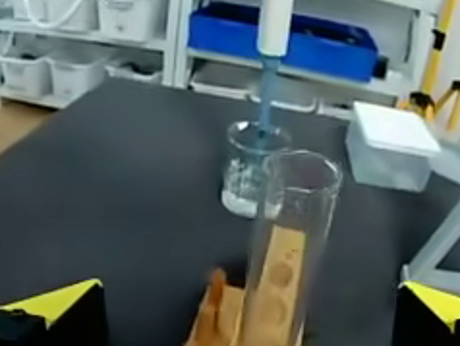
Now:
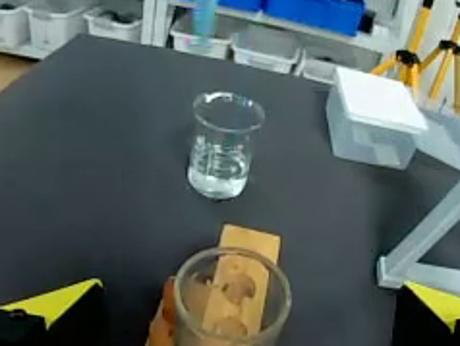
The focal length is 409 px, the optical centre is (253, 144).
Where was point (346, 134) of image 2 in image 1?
[366, 162]
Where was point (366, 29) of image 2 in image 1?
[380, 75]
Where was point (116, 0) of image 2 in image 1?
[137, 52]
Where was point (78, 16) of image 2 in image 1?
[99, 67]
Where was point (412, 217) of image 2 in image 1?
[429, 230]
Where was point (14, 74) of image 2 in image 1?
[35, 121]
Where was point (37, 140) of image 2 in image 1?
[77, 168]
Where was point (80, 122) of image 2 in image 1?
[116, 154]
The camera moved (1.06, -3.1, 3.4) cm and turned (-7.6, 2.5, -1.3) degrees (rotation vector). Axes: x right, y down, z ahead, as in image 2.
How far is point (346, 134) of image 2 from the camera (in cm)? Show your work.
Match in image 1: (366, 162)
Lens distortion: small
With the camera's turn undone = (366, 162) rotated by (7.6, -2.5, 1.3) degrees = (347, 110)
Disparity in y = 110 − 134 = -24 px
Pixels from centre = 110 − 144 = -34 px
Depth = (focal length × move down − pixels from centre × move ahead) ÷ disparity = (409 × (-3.1) − (-34) × 3.4) ÷ (-24) = (-1267.9 − (-115.6)) ÷ (-24) = -1152.3 ÷ (-24) = 48.0 cm
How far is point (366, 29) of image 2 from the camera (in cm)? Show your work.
Match in image 1: (380, 75)
Lens distortion: too large to triangulate
Depth ≈ 179.8 cm
